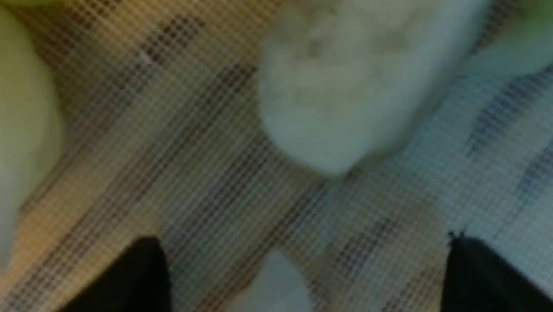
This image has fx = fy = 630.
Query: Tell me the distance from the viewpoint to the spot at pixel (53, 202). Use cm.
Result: I'd say 11.5 centimeters.
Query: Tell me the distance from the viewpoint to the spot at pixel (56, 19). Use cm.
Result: I'd say 10.9 centimeters.
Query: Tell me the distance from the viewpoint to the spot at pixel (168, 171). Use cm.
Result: I'd say 11.6 centimeters.
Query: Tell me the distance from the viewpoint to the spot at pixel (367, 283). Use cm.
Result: I'd say 12.2 centimeters.
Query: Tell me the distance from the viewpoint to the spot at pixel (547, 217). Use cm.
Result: I'd say 12.2 centimeters.
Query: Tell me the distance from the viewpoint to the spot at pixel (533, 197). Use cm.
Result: I'd say 12.1 centimeters.
